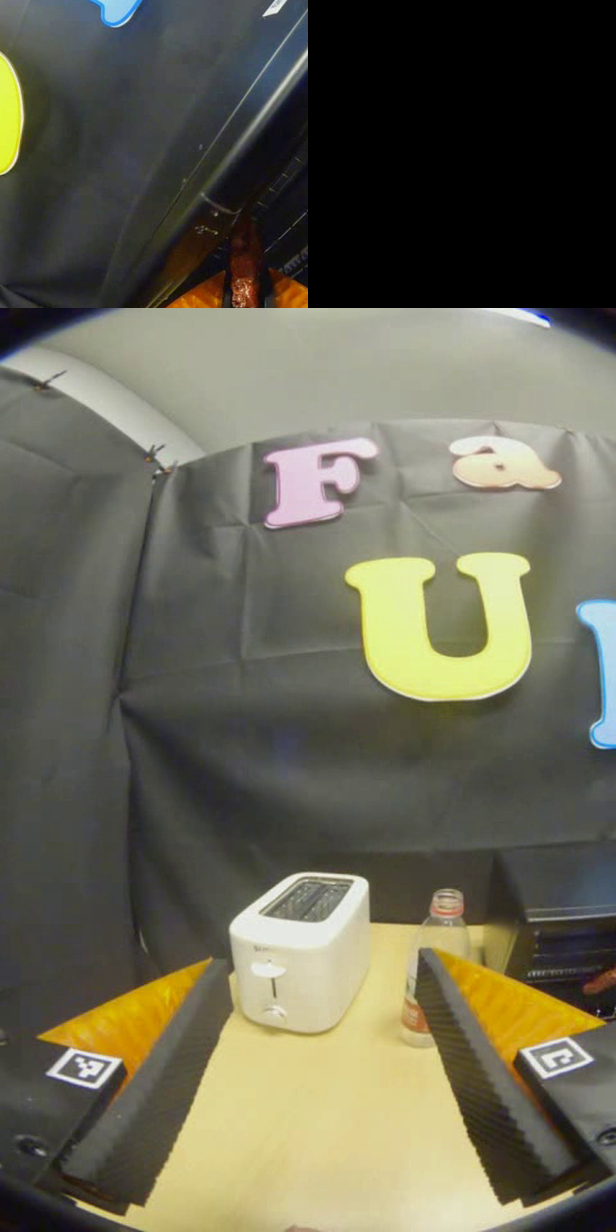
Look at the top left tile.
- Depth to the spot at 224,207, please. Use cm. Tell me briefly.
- From the lens, the spot at 224,207 is about 8.2 centimeters away.
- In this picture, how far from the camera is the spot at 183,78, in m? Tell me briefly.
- The estimated depth of the spot at 183,78 from the camera is 0.409 meters.
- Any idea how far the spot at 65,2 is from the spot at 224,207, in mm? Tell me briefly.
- The real-world distance between the spot at 65,2 and the spot at 224,207 is approximately 455 millimeters.
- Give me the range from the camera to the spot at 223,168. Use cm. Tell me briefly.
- In camera coordinates, the spot at 223,168 has a depth of 7.6 centimeters.
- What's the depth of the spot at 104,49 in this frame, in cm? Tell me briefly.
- The spot at 104,49 is at a depth of 42.0 centimeters.
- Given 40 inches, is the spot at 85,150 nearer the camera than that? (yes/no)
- Yes
